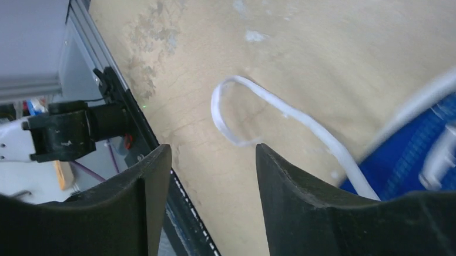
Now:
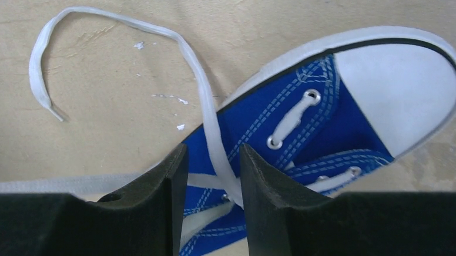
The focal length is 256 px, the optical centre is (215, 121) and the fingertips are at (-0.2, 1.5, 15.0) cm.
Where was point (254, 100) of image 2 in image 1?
[397, 142]
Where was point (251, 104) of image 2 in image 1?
[394, 147]
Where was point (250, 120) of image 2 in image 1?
[395, 160]
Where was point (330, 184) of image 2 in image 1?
out of view
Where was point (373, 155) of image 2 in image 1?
out of view
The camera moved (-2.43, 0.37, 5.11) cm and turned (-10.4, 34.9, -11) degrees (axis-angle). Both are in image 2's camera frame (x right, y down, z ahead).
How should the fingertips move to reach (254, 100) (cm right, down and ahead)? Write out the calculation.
Match in image 1: (397, 142)
Lens distortion: small
Without the rotation = (397, 142) rotated by (10.4, -34.9, 11) degrees = (216, 109)
Parallax in x = 216 − 254 = -38 px
Pixels from centre = 216 − 215 = 1 px
Depth = (focal length × move right − pixels from centre × move ahead) ÷ parallax = (256 × (-2.43) − 1 × 5.11) ÷ (-38) = (-622.08 − 5.11) ÷ (-38) = -627.19 ÷ (-38) = 16.5 cm
Right of the camera = (x − centre x) × depth ÷ focal length = (254 − 215) × 16.5 ÷ 256 = 2.5 cm
Down from the camera = (y − centre y) × depth ÷ focal length = (100 − 121) × 16.5 ÷ 256 = -1.4 cm
From the fingertips = (right, down, depth) − fingertips = (2.5, -1.4, 16.5) − (-0.2, 1.5, 15.0) = (2.7, -2.9, 1.5) cm
Between the fingers? no
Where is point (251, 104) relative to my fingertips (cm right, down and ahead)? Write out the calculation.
Match in image 1: (394, 147)
Lens distortion: small
Without the rotation = (394, 147) rotated by (10.4, -34.9, 11) degrees = (213, 113)
Parallax in x = 213 − 251 = -38 px
Pixels from centre = 213 − 215 = -2 px
Depth = (focal length × move right − pixels from centre × move ahead) ÷ parallax = (256 × (-2.43) − (-2) × 5.11) ÷ (-38) = (-622.08 − (-10.22)) ÷ (-38) = -611.86 ÷ (-38) = 16.1 cm
Right of the camera = (x − centre x) × depth ÷ focal length = (251 − 215) × 16.1 ÷ 256 = 2.3 cm
Down from the camera = (y − centre y) × depth ÷ focal length = (104 − 121) × 16.1 ÷ 256 = -1.1 cm
From the fingertips = (right, down, depth) − fingertips = (2.3, -1.1, 16.1) − (-0.2, 1.5, 15.0) = (2.5, -2.6, 1.1) cm
Between the fingers? no
